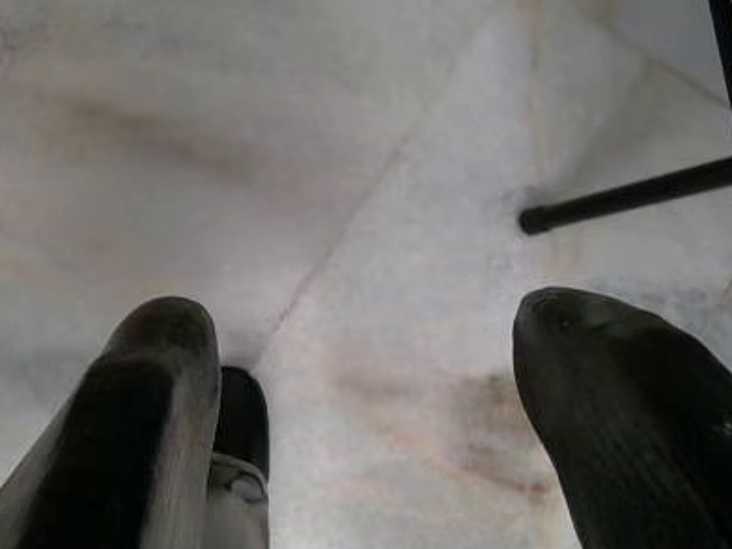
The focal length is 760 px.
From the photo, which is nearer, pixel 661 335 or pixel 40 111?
pixel 661 335

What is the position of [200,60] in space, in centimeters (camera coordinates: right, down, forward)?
(-14.5, -18.7, 64.4)

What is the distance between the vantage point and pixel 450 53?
684mm

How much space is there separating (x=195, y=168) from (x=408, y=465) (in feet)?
1.031

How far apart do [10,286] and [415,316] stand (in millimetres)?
347

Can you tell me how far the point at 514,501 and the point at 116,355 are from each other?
638 mm

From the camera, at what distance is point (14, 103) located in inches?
24.30

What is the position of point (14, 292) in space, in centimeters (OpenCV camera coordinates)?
(-29.6, 1.5, 60.7)

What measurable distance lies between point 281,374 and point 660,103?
426 mm

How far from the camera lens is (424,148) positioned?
2.212ft

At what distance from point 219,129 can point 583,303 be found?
0.585 metres

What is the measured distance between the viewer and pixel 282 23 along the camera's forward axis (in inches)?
25.95

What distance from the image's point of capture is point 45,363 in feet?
1.991

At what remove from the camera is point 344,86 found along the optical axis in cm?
66.5

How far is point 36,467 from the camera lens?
0.062 meters

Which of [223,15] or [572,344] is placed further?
[223,15]

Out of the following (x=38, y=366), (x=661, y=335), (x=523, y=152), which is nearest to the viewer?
(x=661, y=335)

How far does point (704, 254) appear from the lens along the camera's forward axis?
72.0 centimetres

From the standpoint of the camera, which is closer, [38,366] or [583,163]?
[38,366]

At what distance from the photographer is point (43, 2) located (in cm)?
62.7

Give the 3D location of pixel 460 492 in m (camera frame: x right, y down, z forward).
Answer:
(0.080, 0.187, 0.659)

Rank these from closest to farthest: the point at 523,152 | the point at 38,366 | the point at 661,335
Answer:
the point at 661,335 < the point at 38,366 < the point at 523,152
